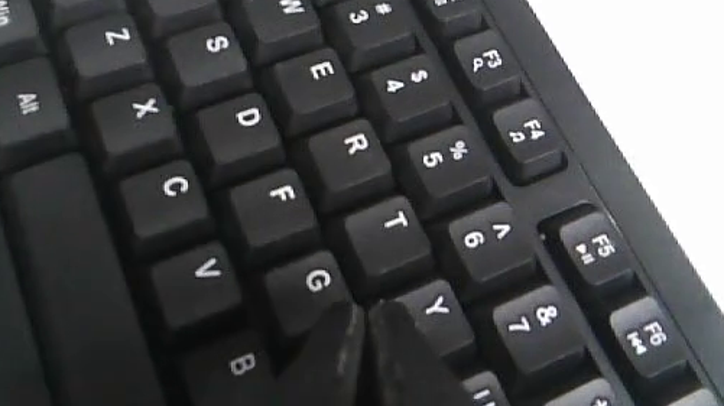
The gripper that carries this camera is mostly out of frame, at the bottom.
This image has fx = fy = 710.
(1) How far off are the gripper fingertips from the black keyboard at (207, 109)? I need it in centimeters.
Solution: 6.7 cm.
